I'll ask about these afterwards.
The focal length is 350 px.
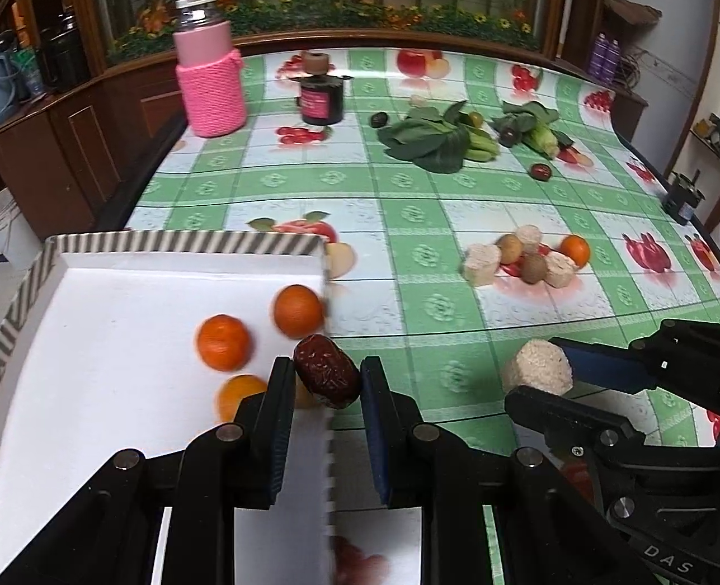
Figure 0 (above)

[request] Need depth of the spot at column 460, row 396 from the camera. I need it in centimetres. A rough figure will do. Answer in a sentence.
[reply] The camera's distance to the spot at column 460, row 396 comes out to 20 cm.
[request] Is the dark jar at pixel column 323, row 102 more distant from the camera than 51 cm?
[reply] nope
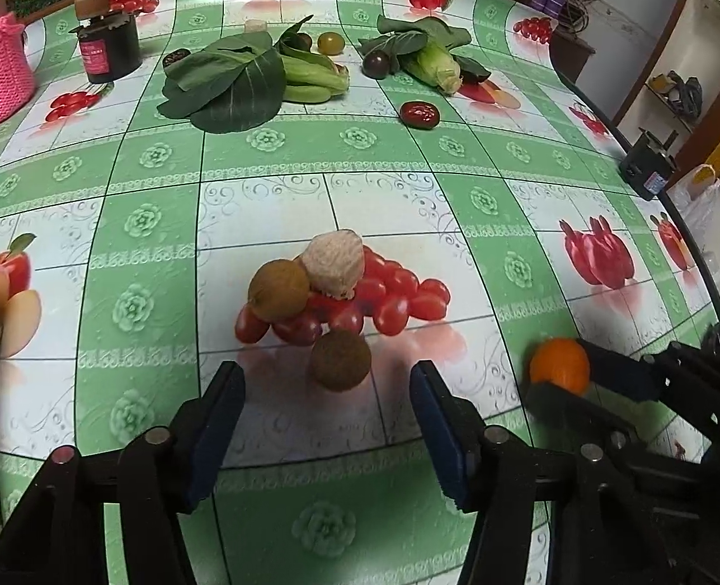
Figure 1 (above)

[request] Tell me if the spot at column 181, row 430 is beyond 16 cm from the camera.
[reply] nope
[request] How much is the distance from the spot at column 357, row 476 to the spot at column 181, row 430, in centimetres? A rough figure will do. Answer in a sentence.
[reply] A string stretched from the spot at column 357, row 476 to the spot at column 181, row 430 would measure 7 cm.
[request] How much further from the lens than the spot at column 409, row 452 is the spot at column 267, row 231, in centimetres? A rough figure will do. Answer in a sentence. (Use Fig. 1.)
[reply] Along the optical axis, the spot at column 267, row 231 is offset behind the spot at column 409, row 452 by 3 cm.
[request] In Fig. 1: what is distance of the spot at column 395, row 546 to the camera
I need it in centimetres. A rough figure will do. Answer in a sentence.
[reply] The spot at column 395, row 546 appears at a camera distance of 10 cm.
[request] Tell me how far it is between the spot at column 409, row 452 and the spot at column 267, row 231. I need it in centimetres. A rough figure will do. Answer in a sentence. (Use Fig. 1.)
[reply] The vector from the spot at column 409, row 452 to the spot at column 267, row 231 has a length of 12 cm.
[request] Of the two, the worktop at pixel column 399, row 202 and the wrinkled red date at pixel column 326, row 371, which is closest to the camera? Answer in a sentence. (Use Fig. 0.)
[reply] Comparing the worktop at pixel column 399, row 202 with the wrinkled red date at pixel column 326, row 371, the nearer to the camera is the wrinkled red date.
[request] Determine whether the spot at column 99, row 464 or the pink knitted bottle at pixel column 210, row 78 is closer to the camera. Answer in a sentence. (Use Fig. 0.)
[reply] From the camera's viewpoint, the closer of the spot at column 99, row 464 and the pink knitted bottle at pixel column 210, row 78 is the spot at column 99, row 464.
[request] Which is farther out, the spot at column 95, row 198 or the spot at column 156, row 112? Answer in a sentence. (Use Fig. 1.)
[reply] Of the spot at column 95, row 198 and the spot at column 156, row 112, the more remote from the camera is the spot at column 156, row 112.
